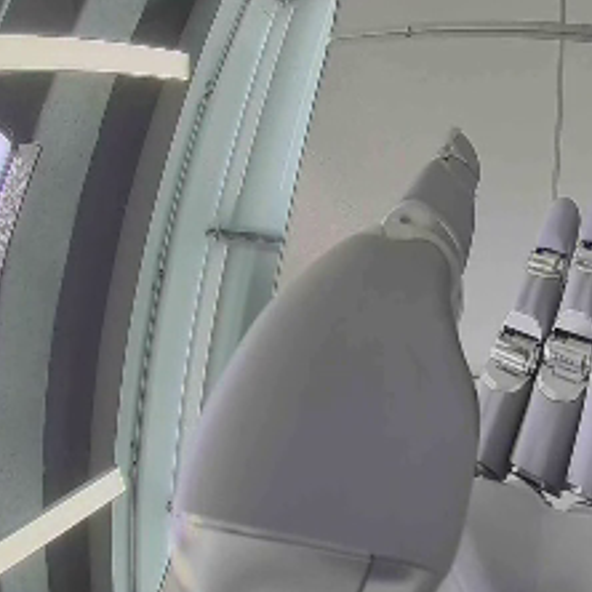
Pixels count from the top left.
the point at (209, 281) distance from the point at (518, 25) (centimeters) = 176
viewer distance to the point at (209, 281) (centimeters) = 206
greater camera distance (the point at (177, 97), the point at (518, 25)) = point at (177, 97)
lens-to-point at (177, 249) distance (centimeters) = 195
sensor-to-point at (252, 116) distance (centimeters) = 199
